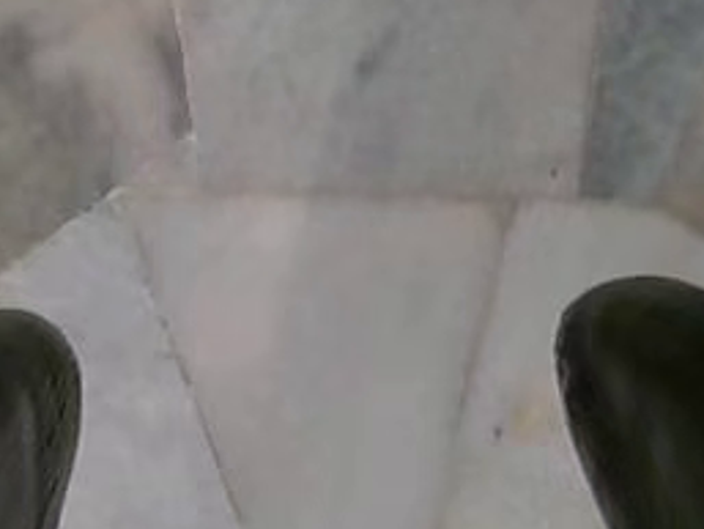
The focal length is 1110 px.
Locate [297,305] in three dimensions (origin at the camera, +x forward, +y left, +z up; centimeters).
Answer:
(65.5, 3.4, -2.5)

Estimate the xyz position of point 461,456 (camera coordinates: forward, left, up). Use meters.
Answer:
(0.656, -0.063, -0.114)

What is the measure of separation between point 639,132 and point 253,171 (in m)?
0.233

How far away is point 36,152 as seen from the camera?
648mm

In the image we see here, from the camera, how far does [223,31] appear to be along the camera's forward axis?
67.2 centimetres

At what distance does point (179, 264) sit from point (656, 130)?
29.8 cm

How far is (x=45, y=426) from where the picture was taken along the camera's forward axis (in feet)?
0.293

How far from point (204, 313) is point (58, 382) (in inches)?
21.85

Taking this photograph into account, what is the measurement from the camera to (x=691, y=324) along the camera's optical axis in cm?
9.4

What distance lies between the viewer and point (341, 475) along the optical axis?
0.645 metres

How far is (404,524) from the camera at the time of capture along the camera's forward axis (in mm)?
646

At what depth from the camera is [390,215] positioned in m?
0.669

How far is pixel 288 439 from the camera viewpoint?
0.644 metres

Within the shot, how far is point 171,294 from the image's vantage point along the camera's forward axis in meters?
0.646

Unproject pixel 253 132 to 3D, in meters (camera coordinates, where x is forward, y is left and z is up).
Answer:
(0.666, 0.061, 0.078)

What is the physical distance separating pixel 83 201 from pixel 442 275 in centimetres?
21.9
